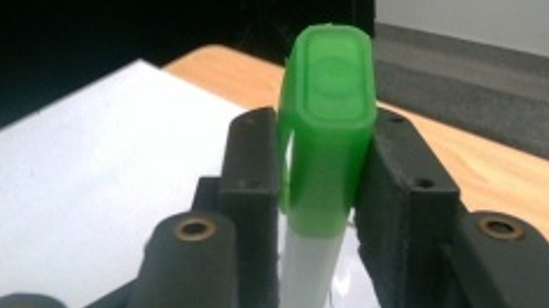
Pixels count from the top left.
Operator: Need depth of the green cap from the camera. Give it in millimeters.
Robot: around 90 mm
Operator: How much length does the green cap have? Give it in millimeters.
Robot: around 45 mm
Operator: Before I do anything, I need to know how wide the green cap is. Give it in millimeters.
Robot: around 17 mm
